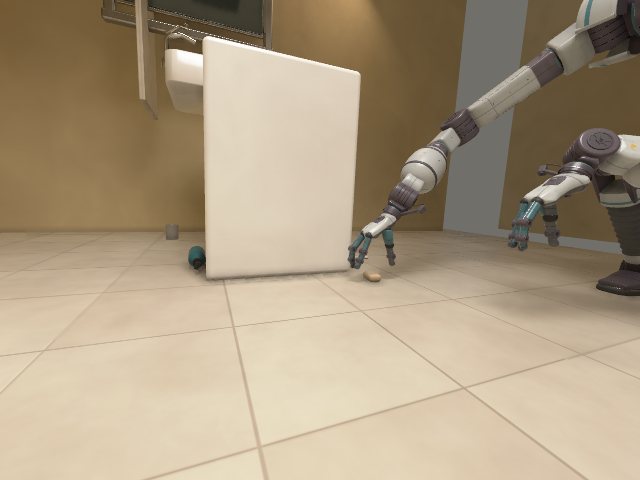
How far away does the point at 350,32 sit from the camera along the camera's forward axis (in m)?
2.204

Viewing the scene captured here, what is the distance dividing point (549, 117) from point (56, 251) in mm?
4115

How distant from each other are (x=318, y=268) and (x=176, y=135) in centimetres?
151.1

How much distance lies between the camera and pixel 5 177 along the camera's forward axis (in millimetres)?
1590

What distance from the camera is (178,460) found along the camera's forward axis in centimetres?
28.5

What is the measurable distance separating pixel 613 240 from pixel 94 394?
3.570 meters

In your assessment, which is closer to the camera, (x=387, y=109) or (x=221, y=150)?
(x=221, y=150)

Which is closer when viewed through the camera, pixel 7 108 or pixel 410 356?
pixel 410 356

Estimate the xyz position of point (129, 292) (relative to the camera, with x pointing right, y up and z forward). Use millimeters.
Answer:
(-506, -140, 750)

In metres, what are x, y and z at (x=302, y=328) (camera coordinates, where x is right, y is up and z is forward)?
(-0.036, -0.184, 0.585)

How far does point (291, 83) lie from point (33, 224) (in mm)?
1832

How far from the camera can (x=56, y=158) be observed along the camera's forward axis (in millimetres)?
1660

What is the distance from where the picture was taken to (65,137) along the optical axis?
5.448 feet

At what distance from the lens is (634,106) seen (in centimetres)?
234.5

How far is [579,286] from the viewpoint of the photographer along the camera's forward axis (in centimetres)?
99.8

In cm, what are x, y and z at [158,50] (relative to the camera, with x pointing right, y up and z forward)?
(-101.0, 118.6, 176.5)

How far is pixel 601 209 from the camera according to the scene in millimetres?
2550

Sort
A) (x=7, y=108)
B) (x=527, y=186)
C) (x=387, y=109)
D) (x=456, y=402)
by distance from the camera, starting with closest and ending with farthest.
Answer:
(x=456, y=402) → (x=7, y=108) → (x=387, y=109) → (x=527, y=186)

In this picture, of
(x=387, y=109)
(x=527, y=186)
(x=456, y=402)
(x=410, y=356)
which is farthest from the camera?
(x=527, y=186)

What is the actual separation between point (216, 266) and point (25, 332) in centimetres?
42.2

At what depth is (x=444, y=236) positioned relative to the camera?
7.792 feet

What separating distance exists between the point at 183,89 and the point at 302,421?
1.327 meters

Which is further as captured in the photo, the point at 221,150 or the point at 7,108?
the point at 7,108
